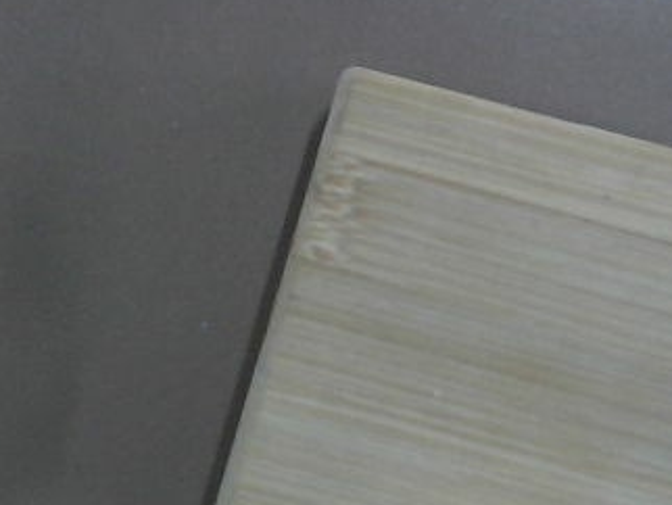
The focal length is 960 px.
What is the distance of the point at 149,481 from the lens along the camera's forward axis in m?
0.204

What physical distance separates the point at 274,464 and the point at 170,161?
0.226ft

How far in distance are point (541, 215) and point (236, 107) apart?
70 millimetres

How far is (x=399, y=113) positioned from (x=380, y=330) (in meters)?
0.044

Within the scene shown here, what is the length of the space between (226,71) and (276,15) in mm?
17

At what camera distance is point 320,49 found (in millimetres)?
213

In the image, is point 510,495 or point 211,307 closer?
point 510,495

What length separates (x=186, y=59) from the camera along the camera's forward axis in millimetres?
213

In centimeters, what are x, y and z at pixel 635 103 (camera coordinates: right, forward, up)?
(6.6, 21.0, 3.3)

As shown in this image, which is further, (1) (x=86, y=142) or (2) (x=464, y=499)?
(1) (x=86, y=142)

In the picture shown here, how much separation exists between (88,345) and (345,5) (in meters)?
0.093

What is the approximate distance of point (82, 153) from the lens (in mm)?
212

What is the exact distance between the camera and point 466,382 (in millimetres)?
189

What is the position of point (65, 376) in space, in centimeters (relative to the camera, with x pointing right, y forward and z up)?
(-5.7, 20.7, -2.6)

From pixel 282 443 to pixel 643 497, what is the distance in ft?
0.231

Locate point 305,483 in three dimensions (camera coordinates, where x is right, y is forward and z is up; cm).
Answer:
(-0.6, 18.9, -4.4)

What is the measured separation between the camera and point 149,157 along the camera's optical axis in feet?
0.693

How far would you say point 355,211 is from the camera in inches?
7.61

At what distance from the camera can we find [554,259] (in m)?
0.191

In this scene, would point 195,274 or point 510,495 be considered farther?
point 195,274

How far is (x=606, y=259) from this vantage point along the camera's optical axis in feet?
0.628
